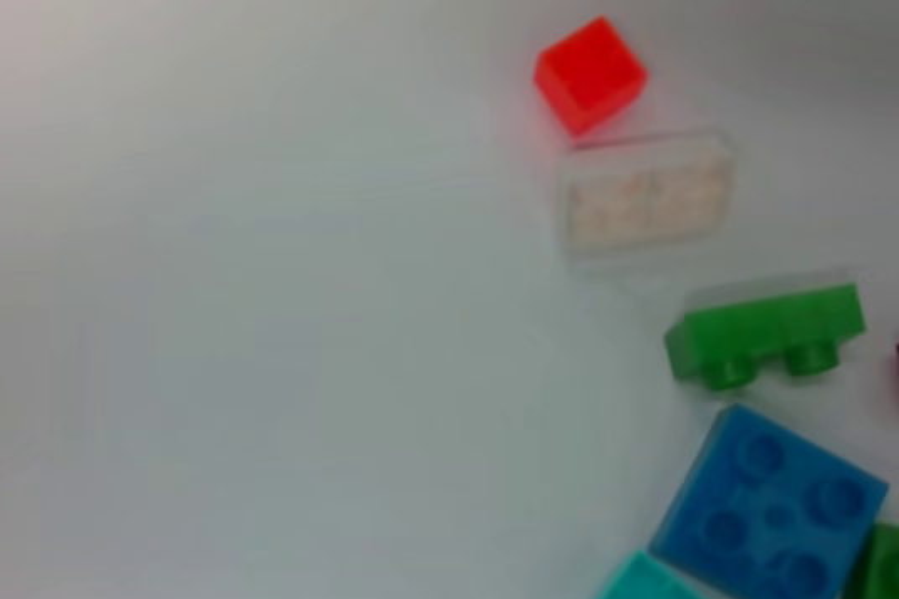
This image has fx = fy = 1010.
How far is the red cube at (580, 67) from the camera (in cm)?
19.8
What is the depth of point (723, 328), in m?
0.19
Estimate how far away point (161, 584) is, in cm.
19.2
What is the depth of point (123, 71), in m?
0.21
